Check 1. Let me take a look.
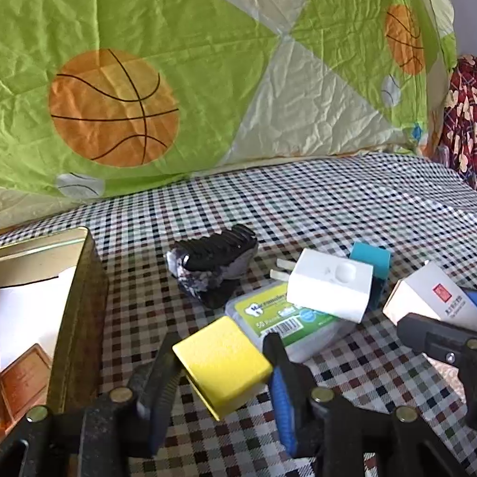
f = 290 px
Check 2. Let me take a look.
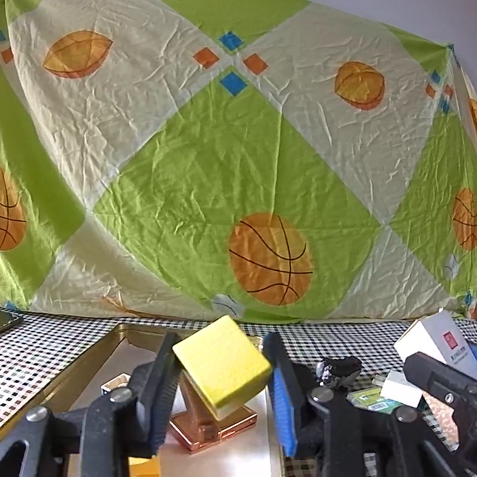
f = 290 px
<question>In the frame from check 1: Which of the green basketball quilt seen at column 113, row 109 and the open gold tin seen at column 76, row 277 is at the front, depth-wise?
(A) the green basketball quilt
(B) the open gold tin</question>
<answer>B</answer>
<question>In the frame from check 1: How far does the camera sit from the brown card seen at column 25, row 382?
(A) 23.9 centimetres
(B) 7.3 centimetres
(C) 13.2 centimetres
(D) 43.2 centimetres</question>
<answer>C</answer>
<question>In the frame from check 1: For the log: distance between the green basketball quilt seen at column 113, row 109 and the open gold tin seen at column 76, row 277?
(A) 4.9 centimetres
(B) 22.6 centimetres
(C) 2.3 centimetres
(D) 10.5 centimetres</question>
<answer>B</answer>
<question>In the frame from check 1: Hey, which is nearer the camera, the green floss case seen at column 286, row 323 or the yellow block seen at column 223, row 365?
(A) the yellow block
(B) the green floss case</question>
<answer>A</answer>
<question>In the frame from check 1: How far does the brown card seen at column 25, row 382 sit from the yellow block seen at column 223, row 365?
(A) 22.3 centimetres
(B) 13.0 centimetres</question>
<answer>B</answer>
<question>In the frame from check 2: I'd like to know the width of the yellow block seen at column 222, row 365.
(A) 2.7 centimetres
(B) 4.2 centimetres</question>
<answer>A</answer>
